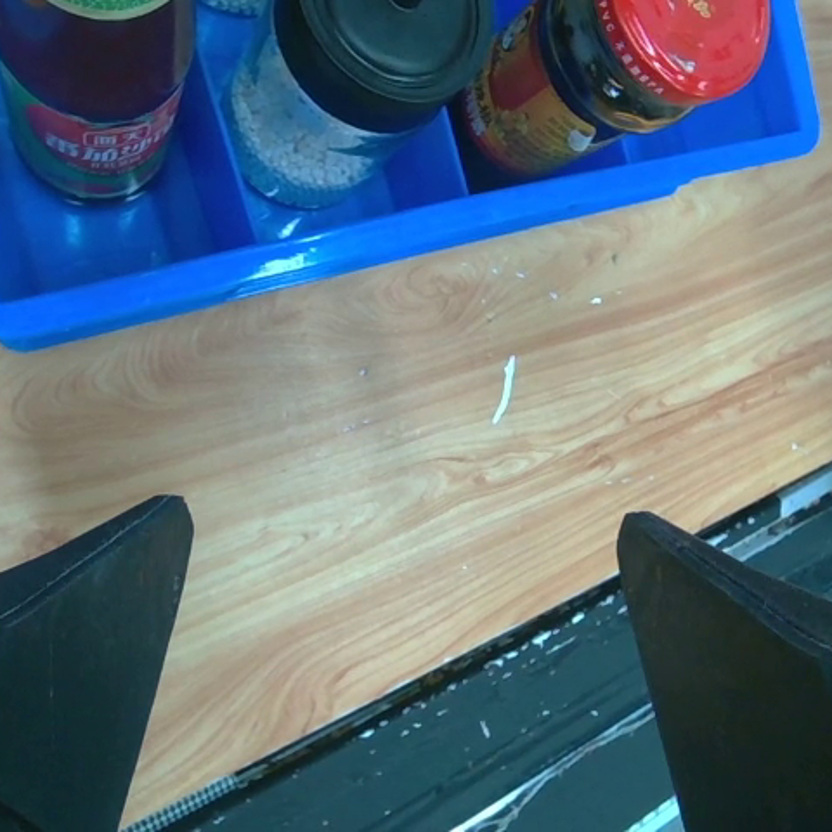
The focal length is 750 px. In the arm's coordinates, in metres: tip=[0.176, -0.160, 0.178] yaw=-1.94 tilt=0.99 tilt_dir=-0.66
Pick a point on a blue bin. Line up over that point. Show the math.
Blue bin: pixel (172, 269)
Going straight down, the gripper lands at: (232, 487)
Error right in the image ≈ -0.036 m
Error up in the image ≈ 0.065 m
Image right, in the arm's axes = (cos(yaw), sin(yaw)) = (cos(-1.94), sin(-1.94)) = (-0.361, -0.933)
Image up, in the arm's axes = (-sin(yaw), cos(yaw)) = (0.933, -0.361)
Move = error right × image right + error up × image up = -0.036 × (-0.361, -0.933) + 0.065 × (0.933, -0.361) = (0.074, 0.010) m
Target = tip + move = (0.176, -0.160) + (0.074, 0.010) = (0.250, -0.150) m
Length of the move = √(0.074² + 0.010²) = 0.075 m
Lined up before moving (within 0.02 m)? 0.075 ≥ 0.02, so no
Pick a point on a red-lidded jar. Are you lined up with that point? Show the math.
Red-lidded jar: pixel (602, 68)
Going straight down, the gripper lands at: (232, 487)
Error right in the image ≈ 0.081 m
Error up in the image ≈ 0.132 m
Image right, in the arm's axes = (cos(yaw), sin(yaw)) = (cos(-1.94), sin(-1.94)) = (-0.361, -0.933)
Image up, in the arm's axes = (-sin(yaw), cos(yaw)) = (0.933, -0.361)
Move = error right × image right + error up × image up = 0.081 × (-0.361, -0.933) + 0.132 × (0.933, -0.361) = (0.094, -0.123) m
Target = tip + move = (0.176, -0.160) + (0.094, -0.123) = (0.270, -0.283) m
Length of the move = √(0.094² + (-0.123)²) = 0.155 m
Lined up (within 0.02 m)? 0.155 ≥ 0.02, so no
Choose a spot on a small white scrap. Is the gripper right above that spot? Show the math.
Small white scrap: pixel (510, 371)
Going straight down, the gripper lands at: (232, 487)
Error right in the image ≈ 0.131 m
Error up in the image ≈ 0.057 m
Image right, in the arm's axes = (cos(yaw), sin(yaw)) = (cos(-1.94), sin(-1.94)) = (-0.361, -0.933)
Image up, in the arm's axes = (-sin(yaw), cos(yaw)) = (0.933, -0.361)
Move = error right × image right + error up × image up = 0.131 × (-0.361, -0.933) + 0.057 × (0.933, -0.361) = (0.006, -0.143) m
Target = tip + move = (0.176, -0.160) + (0.006, -0.143) = (0.182, -0.303) m
Length of the move = √(0.006² + (-0.143)²) = 0.143 m
Lined up (within 0.02 m)? 0.143 ≥ 0.02, so no
